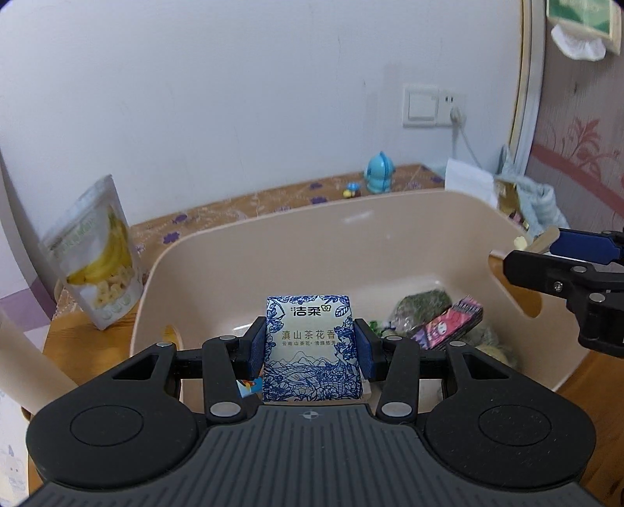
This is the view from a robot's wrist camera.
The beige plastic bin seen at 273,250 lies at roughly 252 millimetres from the camera.
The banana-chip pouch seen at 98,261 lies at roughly 264 millimetres from the camera.
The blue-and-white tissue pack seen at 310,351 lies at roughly 131 millimetres from the camera.
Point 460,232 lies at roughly 272 millimetres from the camera.
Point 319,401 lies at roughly 116 millimetres from the camera.
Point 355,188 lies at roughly 462 millimetres from the camera.
